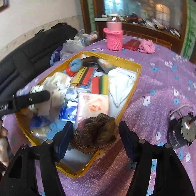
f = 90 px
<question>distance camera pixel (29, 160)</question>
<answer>It's roughly 4.6 centimeters from the lens.</answer>
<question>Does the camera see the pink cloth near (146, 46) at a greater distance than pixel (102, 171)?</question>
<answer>Yes.</answer>
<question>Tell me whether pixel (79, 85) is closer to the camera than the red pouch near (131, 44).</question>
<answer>Yes.</answer>
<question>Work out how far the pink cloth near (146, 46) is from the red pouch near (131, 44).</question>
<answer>About 8.8 centimeters.</answer>
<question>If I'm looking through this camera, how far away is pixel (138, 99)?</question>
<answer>Close to 21.6 centimeters.</answer>
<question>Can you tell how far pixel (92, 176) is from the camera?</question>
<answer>Roughly 12.2 centimeters.</answer>
